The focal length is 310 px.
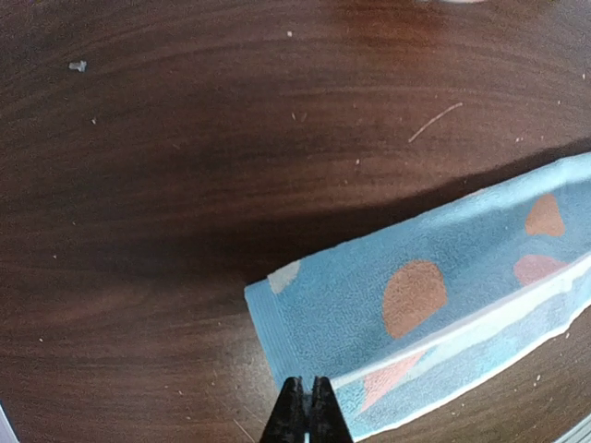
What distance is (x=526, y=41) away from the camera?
192 millimetres

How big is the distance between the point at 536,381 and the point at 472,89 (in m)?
0.262

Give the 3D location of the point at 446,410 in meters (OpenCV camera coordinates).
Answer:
(0.110, 0.137, 0.194)

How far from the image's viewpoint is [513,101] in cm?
19.0

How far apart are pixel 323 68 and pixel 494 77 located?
0.137 m

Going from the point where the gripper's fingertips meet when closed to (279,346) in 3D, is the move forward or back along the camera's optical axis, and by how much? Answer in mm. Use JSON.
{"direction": "forward", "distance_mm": 60}

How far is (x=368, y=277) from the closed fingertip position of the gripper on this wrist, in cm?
8.9

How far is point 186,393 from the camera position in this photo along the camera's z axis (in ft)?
0.546

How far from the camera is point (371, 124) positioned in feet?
0.573

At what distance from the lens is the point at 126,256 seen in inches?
6.22

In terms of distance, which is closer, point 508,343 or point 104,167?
point 104,167

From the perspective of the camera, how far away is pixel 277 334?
155mm

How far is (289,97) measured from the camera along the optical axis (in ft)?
0.548

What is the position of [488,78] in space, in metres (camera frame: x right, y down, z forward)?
(0.140, -0.114, 0.186)

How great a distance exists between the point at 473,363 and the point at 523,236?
98 mm

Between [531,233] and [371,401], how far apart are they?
162 millimetres

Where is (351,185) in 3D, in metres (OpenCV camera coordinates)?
(0.027, -0.026, 0.174)

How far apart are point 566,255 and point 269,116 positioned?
235mm

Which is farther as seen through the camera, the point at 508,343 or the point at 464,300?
the point at 508,343

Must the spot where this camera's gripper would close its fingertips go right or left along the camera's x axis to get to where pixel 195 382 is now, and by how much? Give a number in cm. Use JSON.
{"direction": "left", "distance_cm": 6.7}

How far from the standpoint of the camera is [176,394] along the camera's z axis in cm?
16.6

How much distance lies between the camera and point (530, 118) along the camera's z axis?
19.4 cm

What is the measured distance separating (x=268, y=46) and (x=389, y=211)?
0.123 metres

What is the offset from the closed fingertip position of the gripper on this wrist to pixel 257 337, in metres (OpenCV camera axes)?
(-0.028, 0.008, 0.078)

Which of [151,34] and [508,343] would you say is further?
[508,343]
